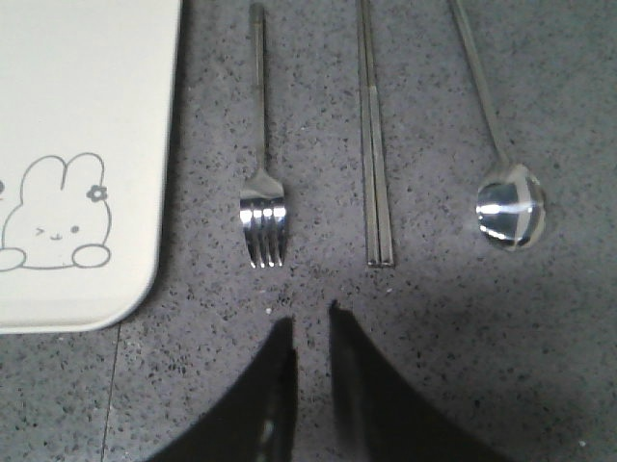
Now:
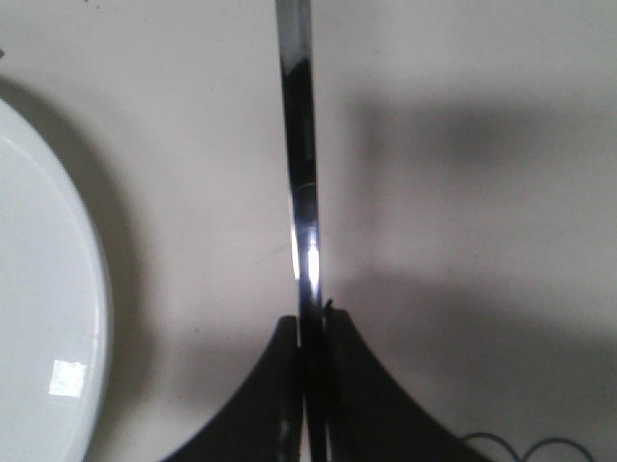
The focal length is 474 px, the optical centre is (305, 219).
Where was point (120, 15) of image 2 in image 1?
out of view
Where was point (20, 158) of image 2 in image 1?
out of view
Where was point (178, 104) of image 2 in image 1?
out of view
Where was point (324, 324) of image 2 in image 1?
on the gripper
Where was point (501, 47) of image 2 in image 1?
out of view
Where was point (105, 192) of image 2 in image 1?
out of view
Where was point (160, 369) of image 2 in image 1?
out of view
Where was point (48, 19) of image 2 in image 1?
out of view
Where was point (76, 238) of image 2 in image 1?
out of view
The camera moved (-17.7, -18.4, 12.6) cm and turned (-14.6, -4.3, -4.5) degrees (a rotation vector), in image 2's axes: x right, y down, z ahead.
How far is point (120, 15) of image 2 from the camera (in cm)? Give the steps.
Same point in image 1: out of view, so can't triangulate
Depth ≈ 16.9 cm
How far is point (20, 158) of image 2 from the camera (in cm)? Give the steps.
Same point in image 1: out of view, so can't triangulate
Depth ≈ 15.8 cm
